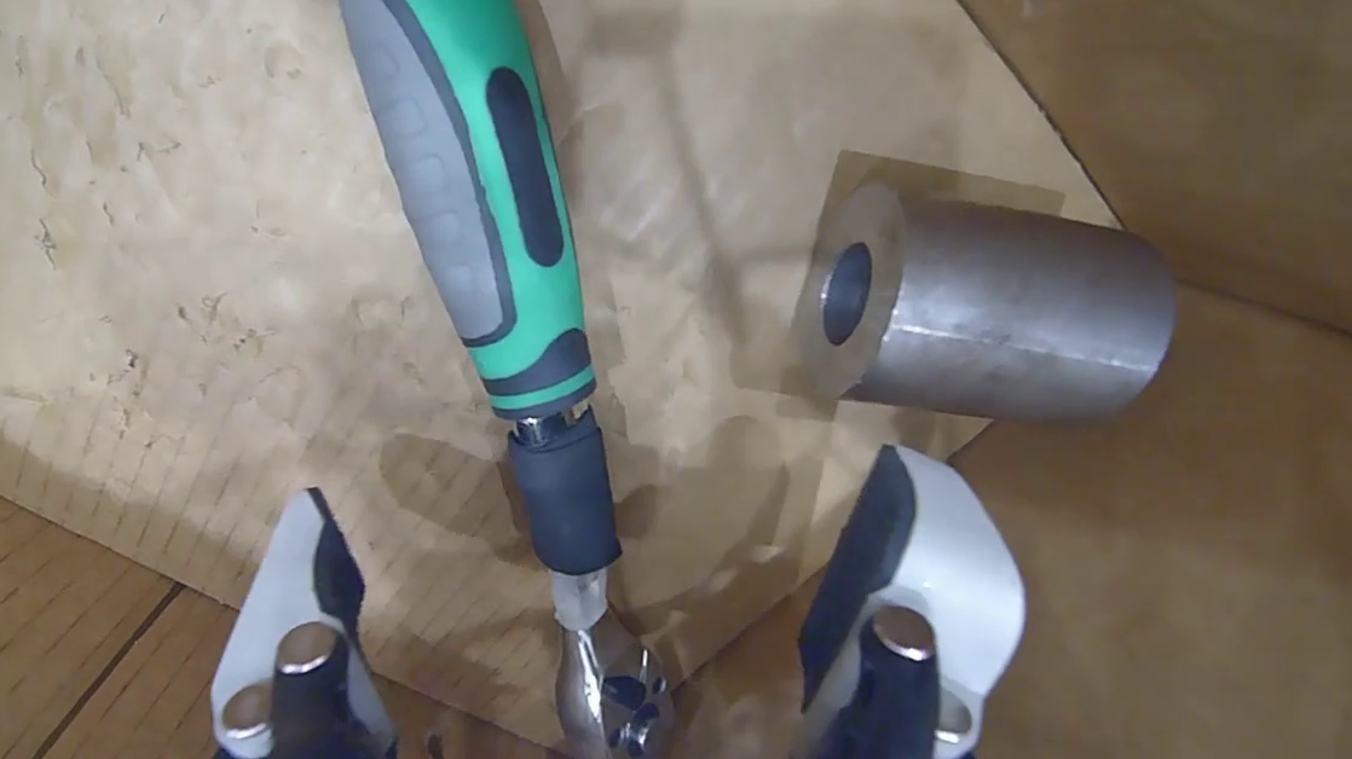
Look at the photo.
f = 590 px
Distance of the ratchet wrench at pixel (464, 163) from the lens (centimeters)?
8.9
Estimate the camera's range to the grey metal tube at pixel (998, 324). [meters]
0.097
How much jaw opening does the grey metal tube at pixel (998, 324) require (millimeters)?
38
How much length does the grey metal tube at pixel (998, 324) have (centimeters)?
6.6
